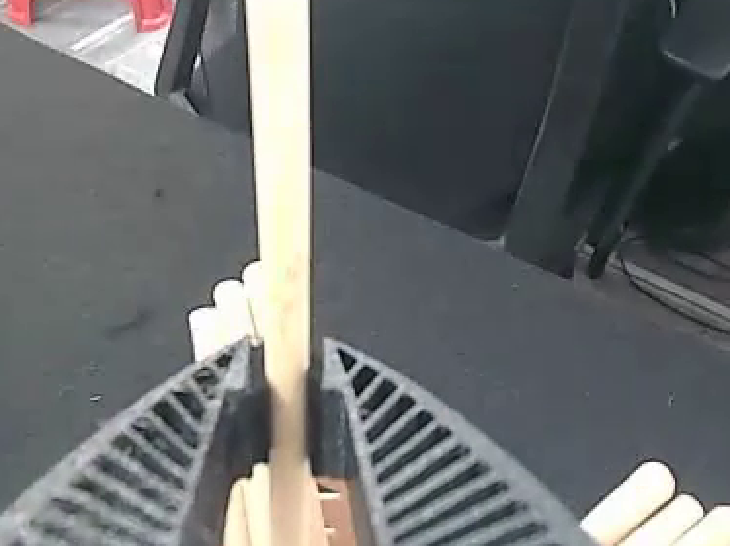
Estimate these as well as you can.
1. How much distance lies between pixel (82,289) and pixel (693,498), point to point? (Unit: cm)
25.1
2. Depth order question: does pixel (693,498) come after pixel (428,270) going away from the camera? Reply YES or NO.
NO
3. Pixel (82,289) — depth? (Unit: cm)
37.1
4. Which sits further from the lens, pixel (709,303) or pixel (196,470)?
pixel (709,303)
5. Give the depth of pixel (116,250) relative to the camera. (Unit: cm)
38.6
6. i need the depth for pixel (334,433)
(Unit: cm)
12.2
